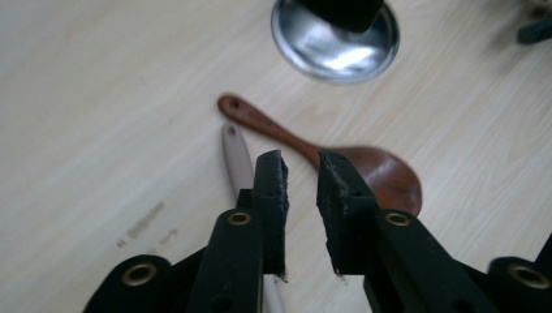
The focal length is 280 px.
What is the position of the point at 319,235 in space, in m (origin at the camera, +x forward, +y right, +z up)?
(0.259, 0.040, -0.072)

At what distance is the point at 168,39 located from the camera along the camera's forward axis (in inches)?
11.82

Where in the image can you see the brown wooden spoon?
(363, 167)

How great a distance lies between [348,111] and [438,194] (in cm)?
12.2

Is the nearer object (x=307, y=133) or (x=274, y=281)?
(x=274, y=281)

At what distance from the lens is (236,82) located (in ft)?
0.961

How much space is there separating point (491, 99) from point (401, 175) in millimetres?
156

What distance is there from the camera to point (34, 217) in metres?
0.242

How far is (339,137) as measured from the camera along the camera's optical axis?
0.939 feet

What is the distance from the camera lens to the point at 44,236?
0.239m

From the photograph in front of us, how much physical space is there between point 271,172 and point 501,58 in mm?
378

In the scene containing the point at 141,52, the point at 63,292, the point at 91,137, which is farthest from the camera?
the point at 141,52

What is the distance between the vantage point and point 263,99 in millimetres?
290

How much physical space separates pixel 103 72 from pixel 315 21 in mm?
230

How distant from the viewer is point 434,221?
0.272 meters

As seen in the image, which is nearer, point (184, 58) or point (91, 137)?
point (91, 137)

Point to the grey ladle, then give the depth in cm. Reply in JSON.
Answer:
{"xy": [236, 153], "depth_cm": 25.7}

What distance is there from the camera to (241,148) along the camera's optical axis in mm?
260

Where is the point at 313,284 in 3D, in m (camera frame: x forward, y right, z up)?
(0.247, 0.032, -0.112)
